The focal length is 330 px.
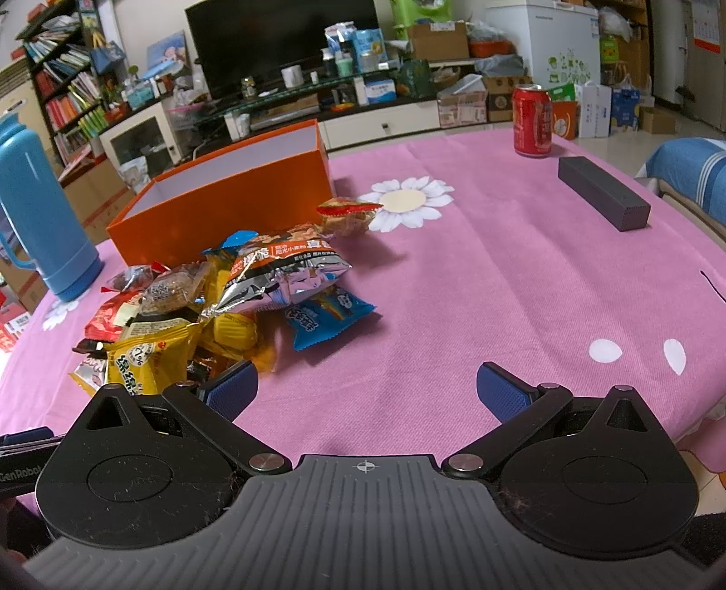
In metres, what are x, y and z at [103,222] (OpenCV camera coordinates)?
(-1.305, -0.301, 1.249)

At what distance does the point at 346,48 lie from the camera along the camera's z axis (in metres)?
1.42

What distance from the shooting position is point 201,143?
163.8 centimetres

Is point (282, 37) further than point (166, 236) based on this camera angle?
Yes

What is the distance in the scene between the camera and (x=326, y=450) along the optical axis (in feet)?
0.65

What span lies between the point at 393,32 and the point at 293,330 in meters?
2.14

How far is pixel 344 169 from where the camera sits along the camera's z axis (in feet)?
1.81

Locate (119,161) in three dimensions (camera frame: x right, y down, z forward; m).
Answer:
(-1.487, -0.724, 1.493)

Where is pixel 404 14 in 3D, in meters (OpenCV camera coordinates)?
(0.193, -1.520, 1.450)

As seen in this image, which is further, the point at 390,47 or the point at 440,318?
the point at 390,47

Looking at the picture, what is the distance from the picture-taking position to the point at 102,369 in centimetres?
24.4

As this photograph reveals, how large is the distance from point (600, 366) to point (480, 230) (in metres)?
0.20

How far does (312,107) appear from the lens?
152.1 centimetres

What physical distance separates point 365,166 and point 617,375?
48.0cm

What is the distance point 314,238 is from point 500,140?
0.48 meters

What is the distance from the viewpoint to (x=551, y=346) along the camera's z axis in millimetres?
221

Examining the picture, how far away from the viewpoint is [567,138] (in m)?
1.57

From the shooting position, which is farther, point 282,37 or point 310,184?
point 282,37

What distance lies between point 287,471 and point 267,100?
70.04 inches

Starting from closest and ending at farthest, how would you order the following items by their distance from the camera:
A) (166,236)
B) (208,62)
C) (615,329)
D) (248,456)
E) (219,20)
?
(248,456), (615,329), (166,236), (219,20), (208,62)

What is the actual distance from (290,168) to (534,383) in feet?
0.98

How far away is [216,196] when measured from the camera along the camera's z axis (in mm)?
332

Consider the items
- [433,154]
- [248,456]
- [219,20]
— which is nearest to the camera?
[248,456]
